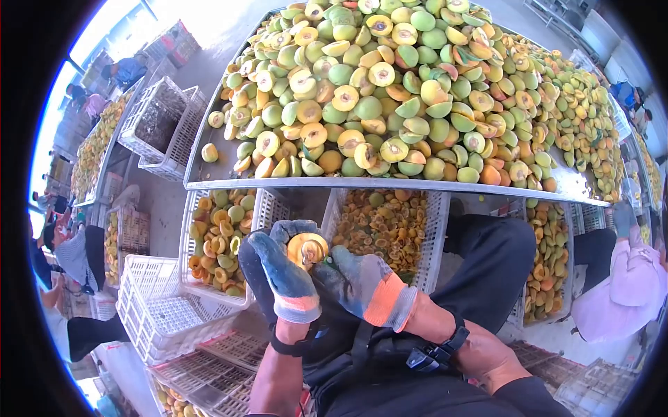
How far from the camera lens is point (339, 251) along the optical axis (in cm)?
27.5

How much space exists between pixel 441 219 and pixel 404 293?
1.355ft

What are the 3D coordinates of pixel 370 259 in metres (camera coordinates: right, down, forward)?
(0.021, 0.056, 0.270)

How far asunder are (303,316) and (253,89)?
657 mm

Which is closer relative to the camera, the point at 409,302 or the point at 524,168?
the point at 409,302

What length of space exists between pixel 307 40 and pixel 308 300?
1.849 ft

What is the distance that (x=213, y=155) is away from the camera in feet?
1.706

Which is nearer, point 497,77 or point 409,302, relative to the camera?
point 409,302

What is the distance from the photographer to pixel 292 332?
23.8 cm

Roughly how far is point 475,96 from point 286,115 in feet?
1.581

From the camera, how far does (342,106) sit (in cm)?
43.1

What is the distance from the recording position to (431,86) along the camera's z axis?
38.7 cm

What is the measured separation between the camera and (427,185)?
0.455m

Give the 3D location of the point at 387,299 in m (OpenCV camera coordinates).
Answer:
(0.041, 0.102, 0.245)

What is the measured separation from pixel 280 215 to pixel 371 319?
2.202 ft

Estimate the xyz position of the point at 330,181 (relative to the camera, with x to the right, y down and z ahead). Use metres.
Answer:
(-0.052, -0.076, 0.468)

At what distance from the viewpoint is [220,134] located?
575mm

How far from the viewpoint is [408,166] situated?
1.538ft

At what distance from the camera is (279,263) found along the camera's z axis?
8.55 inches

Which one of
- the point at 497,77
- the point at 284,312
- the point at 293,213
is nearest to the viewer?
the point at 284,312

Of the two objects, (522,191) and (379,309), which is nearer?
(379,309)

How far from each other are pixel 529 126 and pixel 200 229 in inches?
45.39

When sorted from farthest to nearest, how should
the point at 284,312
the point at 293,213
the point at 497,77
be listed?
the point at 293,213 > the point at 497,77 > the point at 284,312
